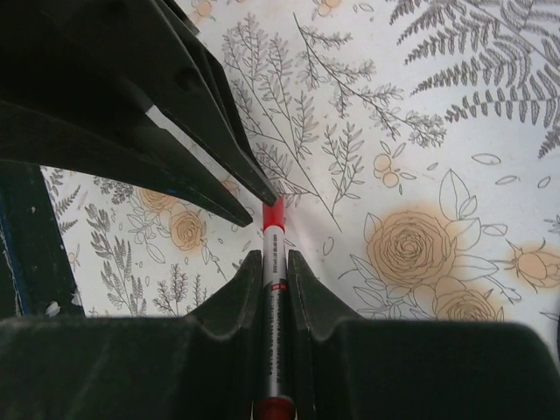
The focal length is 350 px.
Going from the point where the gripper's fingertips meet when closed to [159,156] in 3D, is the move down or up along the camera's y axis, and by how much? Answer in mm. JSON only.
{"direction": "up", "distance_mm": 42}

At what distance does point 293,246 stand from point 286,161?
5.1 cm

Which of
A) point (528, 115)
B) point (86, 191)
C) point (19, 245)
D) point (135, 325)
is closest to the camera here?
point (135, 325)

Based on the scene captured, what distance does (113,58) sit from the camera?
0.097 meters

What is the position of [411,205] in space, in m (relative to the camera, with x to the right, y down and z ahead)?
(0.068, -0.005, 0.179)

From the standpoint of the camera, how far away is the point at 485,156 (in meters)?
0.167

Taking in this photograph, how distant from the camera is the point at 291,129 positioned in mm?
208

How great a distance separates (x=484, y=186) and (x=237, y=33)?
179 millimetres

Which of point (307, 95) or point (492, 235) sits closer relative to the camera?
point (492, 235)

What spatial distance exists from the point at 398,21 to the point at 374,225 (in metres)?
0.114

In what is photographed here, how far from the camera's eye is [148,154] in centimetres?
13.0

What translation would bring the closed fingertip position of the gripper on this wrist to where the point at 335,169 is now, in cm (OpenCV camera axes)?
(3.3, -4.5, 4.7)

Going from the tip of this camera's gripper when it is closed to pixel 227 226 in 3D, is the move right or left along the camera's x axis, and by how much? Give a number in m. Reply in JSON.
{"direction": "left", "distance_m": 0.032}

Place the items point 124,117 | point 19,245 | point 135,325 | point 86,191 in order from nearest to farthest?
point 135,325
point 124,117
point 86,191
point 19,245

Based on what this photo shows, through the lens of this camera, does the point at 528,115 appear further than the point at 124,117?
Yes

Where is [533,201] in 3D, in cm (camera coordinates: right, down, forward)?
(11.8, -0.6, 15.8)

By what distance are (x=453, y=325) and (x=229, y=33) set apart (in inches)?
9.60

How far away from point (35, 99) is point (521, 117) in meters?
0.196

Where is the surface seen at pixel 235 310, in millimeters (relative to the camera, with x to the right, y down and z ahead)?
(-11, 23, 82)

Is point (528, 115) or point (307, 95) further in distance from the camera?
point (307, 95)

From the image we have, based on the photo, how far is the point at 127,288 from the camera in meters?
0.250

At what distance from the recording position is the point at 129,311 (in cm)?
24.7

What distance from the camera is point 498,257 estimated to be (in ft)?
0.532

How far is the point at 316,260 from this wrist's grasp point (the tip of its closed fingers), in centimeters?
5.3

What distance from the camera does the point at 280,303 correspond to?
0.363ft

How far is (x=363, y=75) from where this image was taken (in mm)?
194

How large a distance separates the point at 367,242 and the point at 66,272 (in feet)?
0.801
